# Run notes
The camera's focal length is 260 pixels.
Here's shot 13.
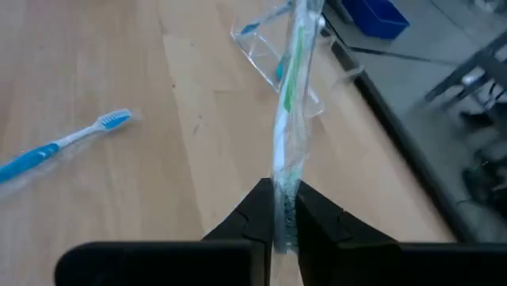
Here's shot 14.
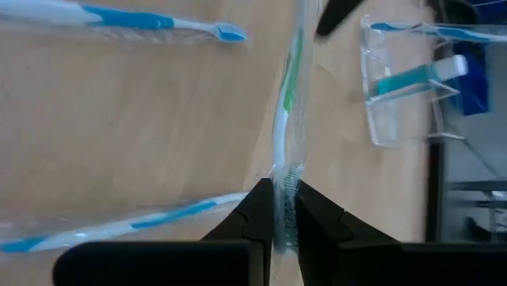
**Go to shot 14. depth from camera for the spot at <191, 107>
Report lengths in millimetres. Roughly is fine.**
205

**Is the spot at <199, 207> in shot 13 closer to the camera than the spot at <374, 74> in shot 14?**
Yep.

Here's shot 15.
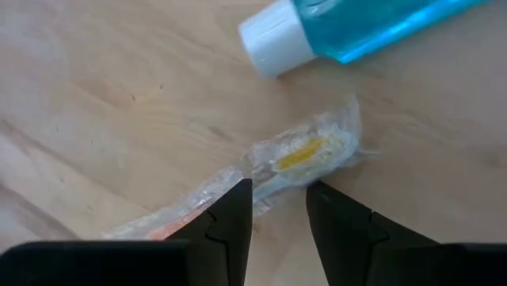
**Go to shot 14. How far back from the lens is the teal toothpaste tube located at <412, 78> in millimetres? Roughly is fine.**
302

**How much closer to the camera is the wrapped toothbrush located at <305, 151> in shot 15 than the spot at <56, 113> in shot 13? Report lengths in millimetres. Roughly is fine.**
128

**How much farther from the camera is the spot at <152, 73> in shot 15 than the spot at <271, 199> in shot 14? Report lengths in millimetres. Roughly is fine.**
39

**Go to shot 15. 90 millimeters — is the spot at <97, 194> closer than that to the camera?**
Nope.

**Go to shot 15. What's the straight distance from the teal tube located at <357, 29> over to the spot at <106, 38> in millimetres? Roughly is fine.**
119

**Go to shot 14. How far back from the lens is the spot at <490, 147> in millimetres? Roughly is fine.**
2898

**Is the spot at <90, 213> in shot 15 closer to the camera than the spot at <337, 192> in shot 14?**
Yep.

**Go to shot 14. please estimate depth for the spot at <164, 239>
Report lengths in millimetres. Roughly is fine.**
179

